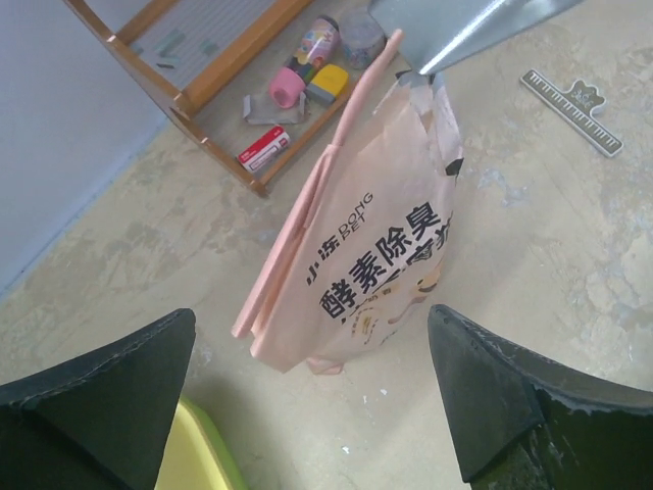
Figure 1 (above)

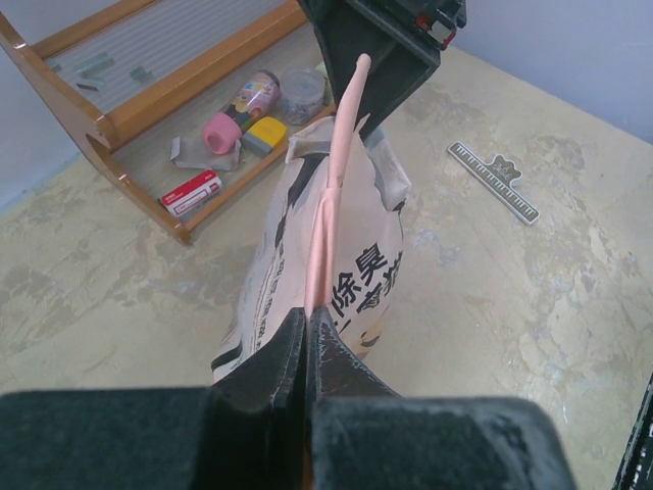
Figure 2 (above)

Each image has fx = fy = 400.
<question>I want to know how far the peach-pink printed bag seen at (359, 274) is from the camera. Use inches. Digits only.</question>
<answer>9.1</answer>
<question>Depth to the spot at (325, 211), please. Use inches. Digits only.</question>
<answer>6.2</answer>
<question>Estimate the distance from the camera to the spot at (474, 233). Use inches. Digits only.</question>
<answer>19.4</answer>
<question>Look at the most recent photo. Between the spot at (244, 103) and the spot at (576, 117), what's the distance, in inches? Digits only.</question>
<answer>19.4</answer>
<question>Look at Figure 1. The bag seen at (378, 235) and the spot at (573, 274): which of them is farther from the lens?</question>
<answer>spot at (573, 274)</answer>
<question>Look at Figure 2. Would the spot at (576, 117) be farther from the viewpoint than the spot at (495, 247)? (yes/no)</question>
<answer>Yes.</answer>
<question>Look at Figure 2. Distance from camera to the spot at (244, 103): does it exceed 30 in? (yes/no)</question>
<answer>No.</answer>
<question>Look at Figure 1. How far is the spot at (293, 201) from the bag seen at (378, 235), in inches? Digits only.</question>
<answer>10.7</answer>
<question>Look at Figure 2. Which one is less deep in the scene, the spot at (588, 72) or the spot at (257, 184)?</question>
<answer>spot at (257, 184)</answer>
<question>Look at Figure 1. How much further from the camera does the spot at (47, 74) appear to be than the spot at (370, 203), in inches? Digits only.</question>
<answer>7.8</answer>
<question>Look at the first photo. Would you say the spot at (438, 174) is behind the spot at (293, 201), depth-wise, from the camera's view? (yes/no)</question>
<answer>No.</answer>
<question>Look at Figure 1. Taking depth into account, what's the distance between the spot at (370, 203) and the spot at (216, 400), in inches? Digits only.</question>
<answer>13.0</answer>
